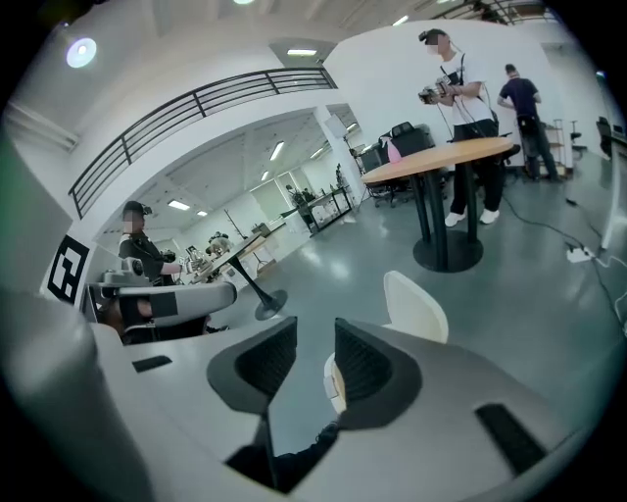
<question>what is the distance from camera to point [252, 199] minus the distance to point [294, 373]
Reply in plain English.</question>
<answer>From the viewpoint, point [252, 199] is farther than point [294, 373] by approximately 17.1 ft.</answer>
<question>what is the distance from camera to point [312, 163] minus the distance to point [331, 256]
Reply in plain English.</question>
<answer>From the viewpoint, point [312, 163] is farther than point [331, 256] by approximately 13.4 ft.</answer>
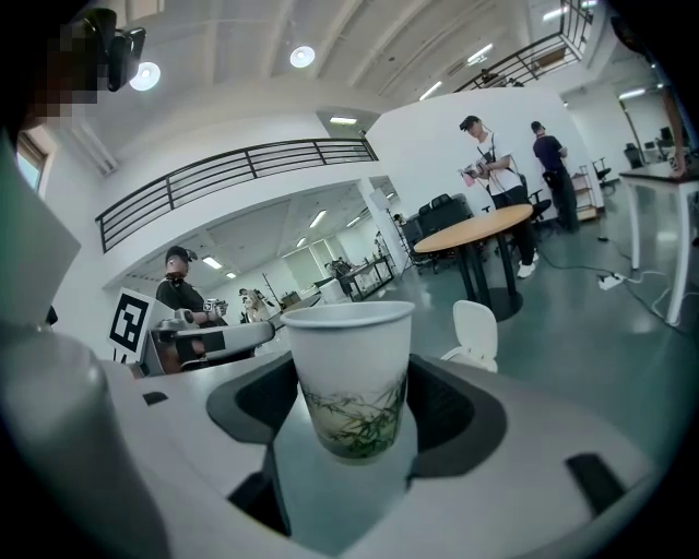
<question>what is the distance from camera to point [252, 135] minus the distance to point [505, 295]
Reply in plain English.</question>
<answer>From the viewpoint, point [252, 135] is farther than point [505, 295] by approximately 4.2 ft.</answer>
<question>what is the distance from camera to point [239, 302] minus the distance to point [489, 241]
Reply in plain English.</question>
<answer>From the viewpoint, point [239, 302] is farther than point [489, 241] by approximately 10.8 ft.</answer>
